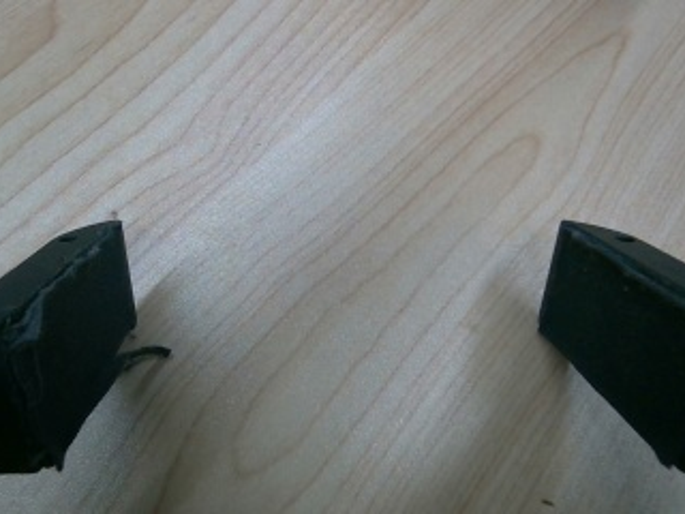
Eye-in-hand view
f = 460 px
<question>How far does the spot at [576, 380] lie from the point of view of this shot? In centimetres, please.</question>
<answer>about 9.7 cm</answer>
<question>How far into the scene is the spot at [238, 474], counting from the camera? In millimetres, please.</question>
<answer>about 84 mm</answer>
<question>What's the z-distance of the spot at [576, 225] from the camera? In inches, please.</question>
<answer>about 3.3 in</answer>
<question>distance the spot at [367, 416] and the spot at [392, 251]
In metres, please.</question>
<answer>about 0.036 m</answer>
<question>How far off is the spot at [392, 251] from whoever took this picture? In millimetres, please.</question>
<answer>about 105 mm</answer>
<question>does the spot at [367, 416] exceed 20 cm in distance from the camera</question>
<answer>nope</answer>
